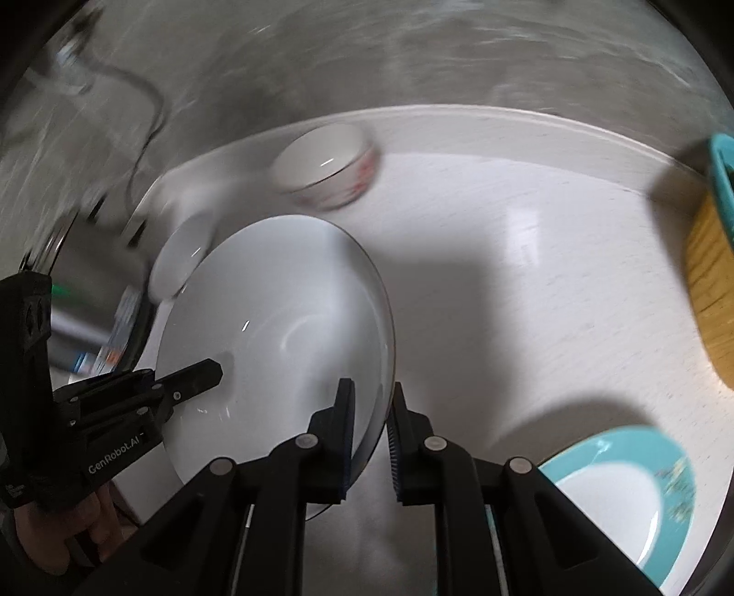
1. Next: the spot at (465,165) or the spot at (534,307), which is closer to the camera?
the spot at (534,307)
2. between the spot at (331,421) and the spot at (507,425) which is further from camera
the spot at (507,425)
3. how far is it the spot at (331,421) to the spot at (465,165)
around 288 millimeters
4. is the spot at (169,305) further away than 700 millimeters from cam
Answer yes or no.
no
